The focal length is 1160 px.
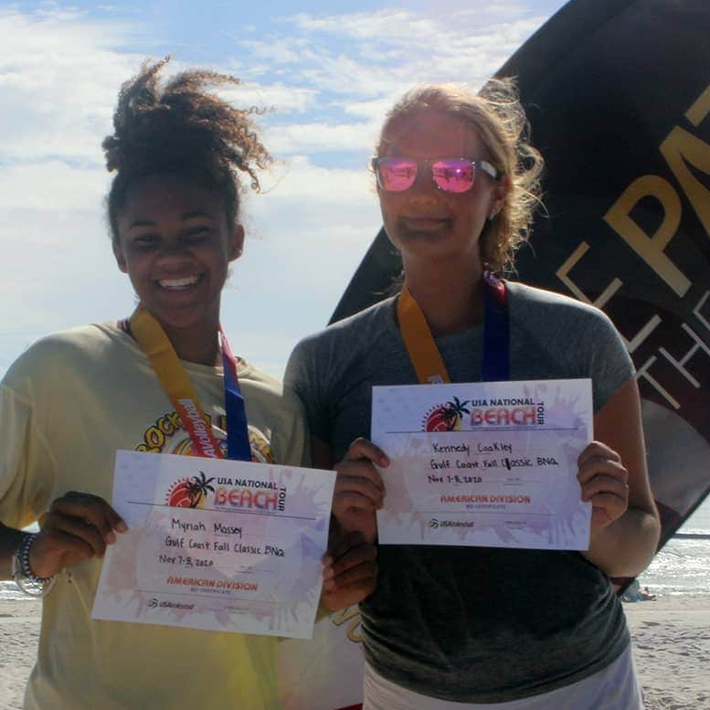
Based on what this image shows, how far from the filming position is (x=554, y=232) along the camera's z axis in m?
3.97

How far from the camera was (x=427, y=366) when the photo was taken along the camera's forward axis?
207 centimetres

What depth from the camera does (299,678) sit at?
305 centimetres

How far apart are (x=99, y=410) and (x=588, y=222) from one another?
8.10 feet

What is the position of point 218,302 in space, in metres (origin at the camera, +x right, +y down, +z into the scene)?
(-0.25, -0.10, 2.16)

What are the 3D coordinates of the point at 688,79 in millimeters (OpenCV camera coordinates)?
(1189, -981, 4093)

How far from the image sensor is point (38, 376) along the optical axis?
73.8 inches

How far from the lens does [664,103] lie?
4.06 m

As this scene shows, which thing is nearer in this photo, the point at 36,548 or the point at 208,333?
the point at 36,548

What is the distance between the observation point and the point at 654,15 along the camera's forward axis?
4137 millimetres

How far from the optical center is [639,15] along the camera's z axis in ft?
13.6

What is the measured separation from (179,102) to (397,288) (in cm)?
90

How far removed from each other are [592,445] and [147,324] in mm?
785

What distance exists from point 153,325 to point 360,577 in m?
0.56

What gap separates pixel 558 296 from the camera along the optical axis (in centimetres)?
211

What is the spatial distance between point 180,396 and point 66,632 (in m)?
0.42

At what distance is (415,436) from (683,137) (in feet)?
8.18

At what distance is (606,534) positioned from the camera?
1.97 metres

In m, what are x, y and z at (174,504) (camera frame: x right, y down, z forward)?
(-0.29, 0.24, 1.85)
